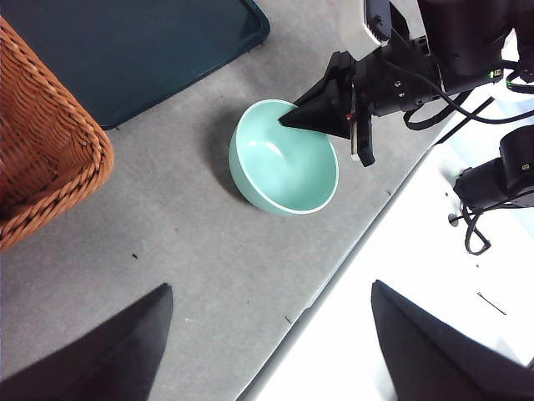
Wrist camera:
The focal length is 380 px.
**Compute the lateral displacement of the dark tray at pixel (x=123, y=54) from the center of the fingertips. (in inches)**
left 5.9

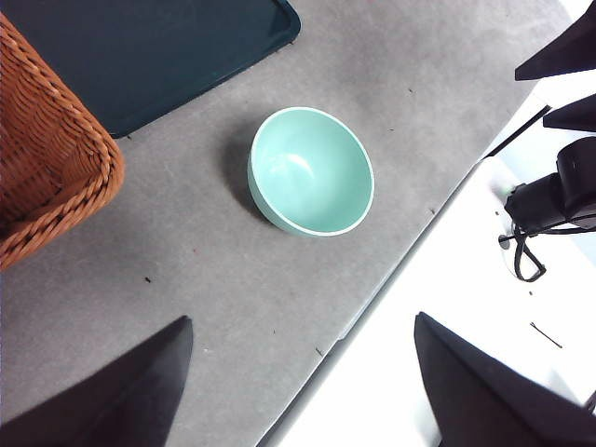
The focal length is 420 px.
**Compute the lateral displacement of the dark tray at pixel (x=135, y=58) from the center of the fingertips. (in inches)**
left 6.0

